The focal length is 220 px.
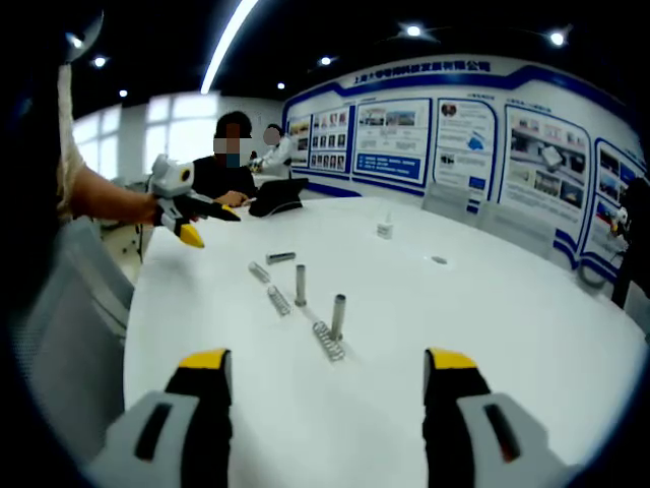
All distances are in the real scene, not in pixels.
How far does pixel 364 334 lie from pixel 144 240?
3.140 meters

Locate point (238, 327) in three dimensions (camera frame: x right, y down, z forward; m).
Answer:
(-0.107, 0.091, 0.228)

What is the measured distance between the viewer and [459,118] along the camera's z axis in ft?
5.001

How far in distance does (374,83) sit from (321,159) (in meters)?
1.570

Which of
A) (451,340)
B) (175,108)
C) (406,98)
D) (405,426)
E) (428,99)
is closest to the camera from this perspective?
(405,426)

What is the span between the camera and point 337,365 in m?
0.195

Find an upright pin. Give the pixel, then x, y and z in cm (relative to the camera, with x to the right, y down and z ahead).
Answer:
(338, 315), at (1.1, 6.6, 21.4)

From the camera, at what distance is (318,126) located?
10.716 feet

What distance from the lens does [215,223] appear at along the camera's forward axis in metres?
0.593

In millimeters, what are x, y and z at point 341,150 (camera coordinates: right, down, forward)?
(204, -1515, 2968)

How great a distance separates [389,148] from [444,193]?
0.969 metres

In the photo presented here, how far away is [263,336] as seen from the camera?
0.222m

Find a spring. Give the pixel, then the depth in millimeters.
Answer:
(326, 341), 222 millimeters

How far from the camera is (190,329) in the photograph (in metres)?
0.208

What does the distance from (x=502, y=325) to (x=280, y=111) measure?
5383 mm

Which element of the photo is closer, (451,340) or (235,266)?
(451,340)

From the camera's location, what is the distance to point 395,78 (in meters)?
1.918

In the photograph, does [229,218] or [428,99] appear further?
[428,99]

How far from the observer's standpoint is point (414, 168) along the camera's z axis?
212.6cm
